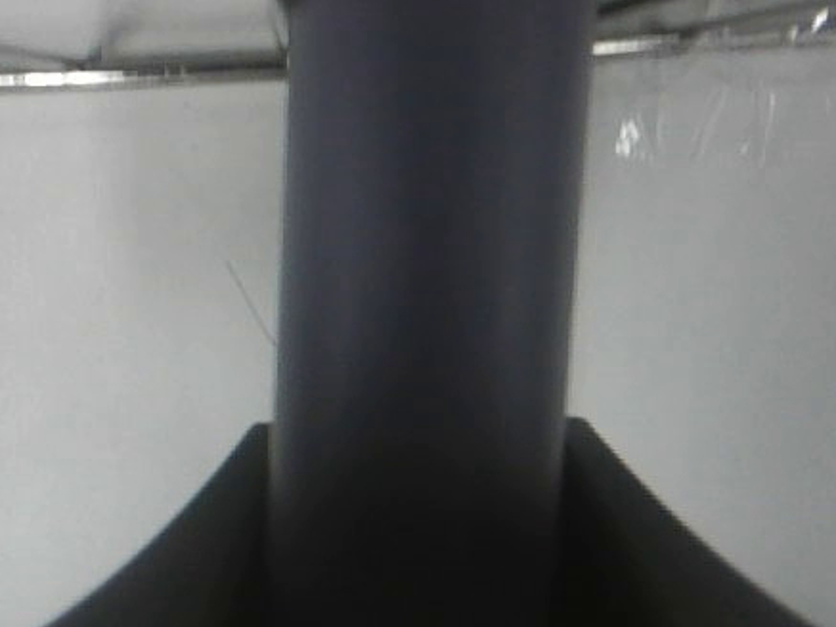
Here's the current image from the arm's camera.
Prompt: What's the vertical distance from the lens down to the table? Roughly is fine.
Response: 190 mm

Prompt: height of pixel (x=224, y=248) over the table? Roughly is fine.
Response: 0 mm

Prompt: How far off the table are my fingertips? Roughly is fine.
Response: 80 mm

